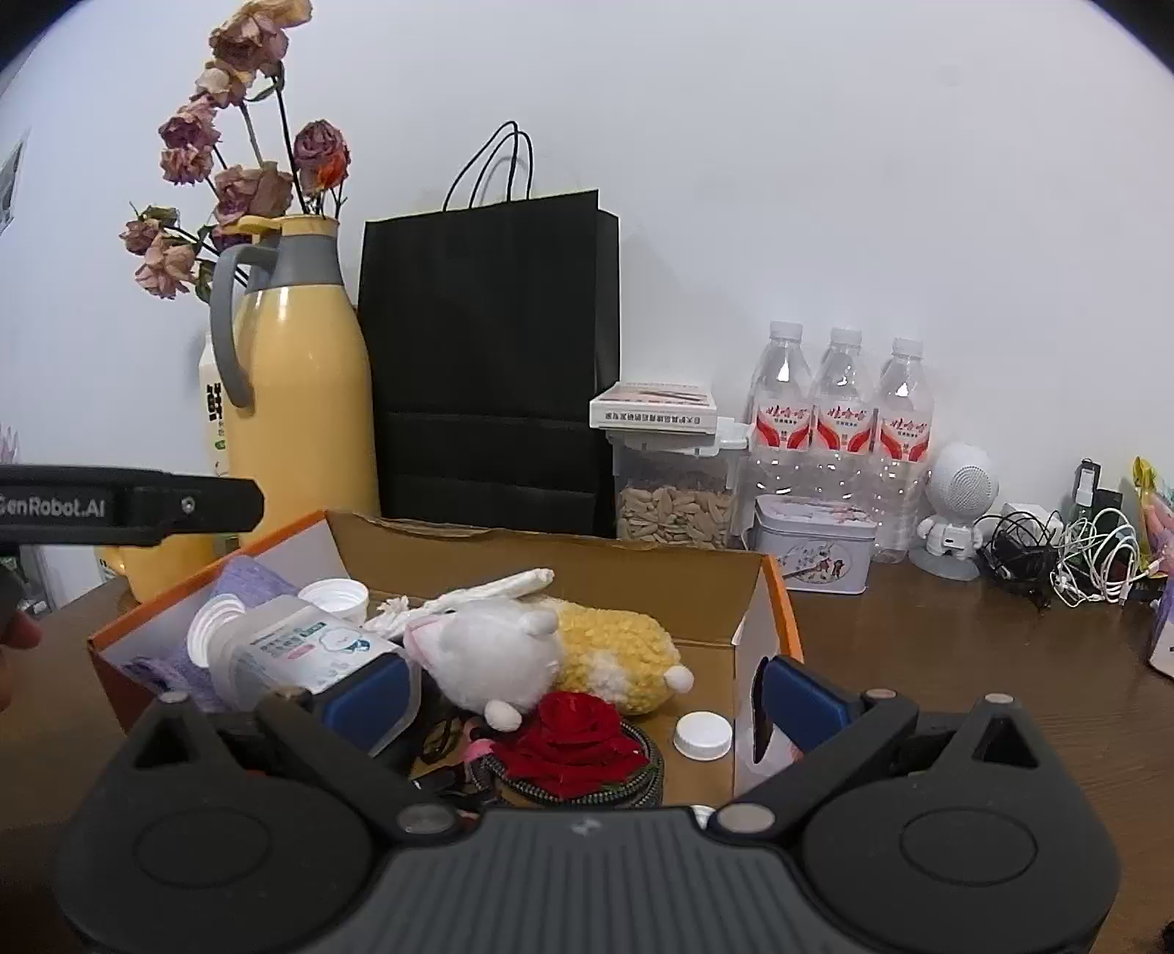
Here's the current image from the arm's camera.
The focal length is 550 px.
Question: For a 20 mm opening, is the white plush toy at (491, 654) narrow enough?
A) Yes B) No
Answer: B

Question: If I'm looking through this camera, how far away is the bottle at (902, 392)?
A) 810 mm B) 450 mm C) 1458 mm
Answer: B

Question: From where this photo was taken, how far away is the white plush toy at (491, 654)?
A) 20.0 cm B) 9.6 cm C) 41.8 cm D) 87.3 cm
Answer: A

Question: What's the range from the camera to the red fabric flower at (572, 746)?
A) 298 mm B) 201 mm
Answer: B

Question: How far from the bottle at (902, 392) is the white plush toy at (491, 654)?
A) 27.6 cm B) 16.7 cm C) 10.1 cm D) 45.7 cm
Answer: D

